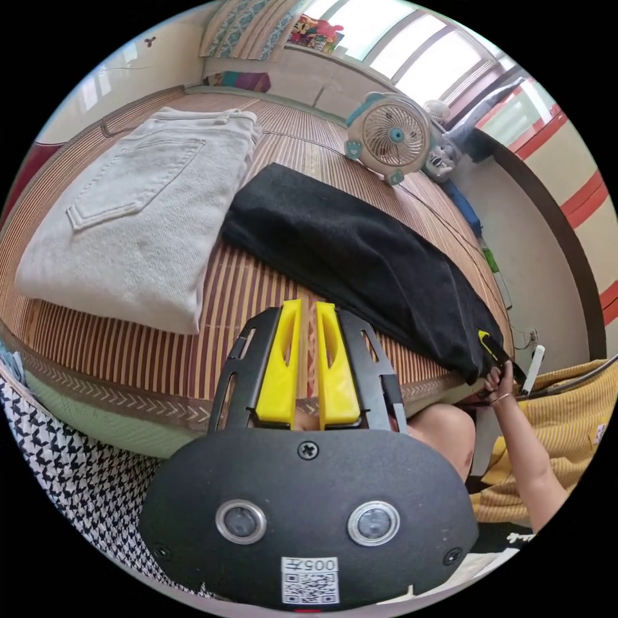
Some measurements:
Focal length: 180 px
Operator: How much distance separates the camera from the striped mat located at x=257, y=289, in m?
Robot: It's 0.225 meters away.
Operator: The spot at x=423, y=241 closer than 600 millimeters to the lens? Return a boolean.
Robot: true
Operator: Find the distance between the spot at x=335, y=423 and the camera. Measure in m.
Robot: Around 0.063 meters.
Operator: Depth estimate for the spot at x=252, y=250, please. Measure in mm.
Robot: Maybe 227 millimeters.
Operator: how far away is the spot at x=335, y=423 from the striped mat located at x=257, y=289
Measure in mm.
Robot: Close to 194 millimeters.
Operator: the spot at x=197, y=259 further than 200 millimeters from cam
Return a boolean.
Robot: false
